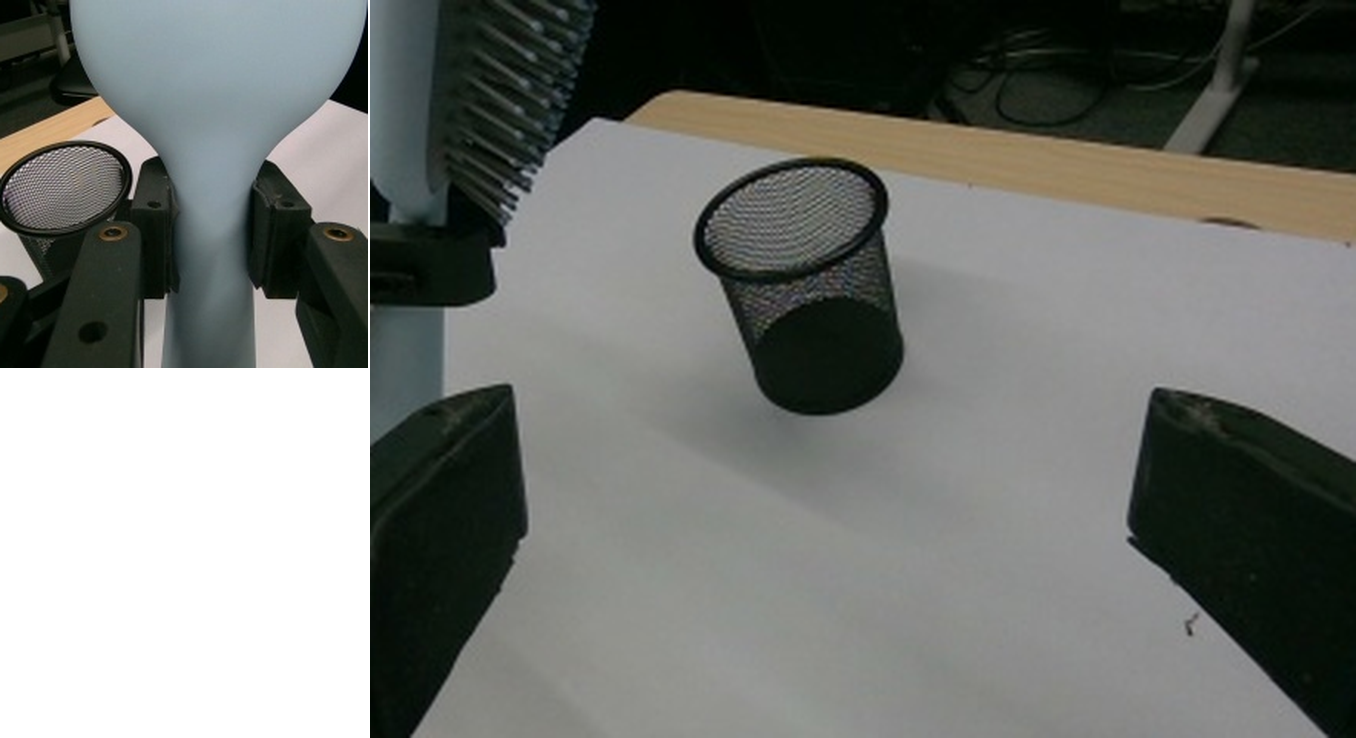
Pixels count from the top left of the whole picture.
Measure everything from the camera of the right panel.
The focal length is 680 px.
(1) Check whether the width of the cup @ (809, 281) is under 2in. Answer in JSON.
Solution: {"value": false}
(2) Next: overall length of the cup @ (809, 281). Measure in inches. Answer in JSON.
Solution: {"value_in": 5.0}
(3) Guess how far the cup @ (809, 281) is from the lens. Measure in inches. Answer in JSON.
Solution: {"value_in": 11.1}
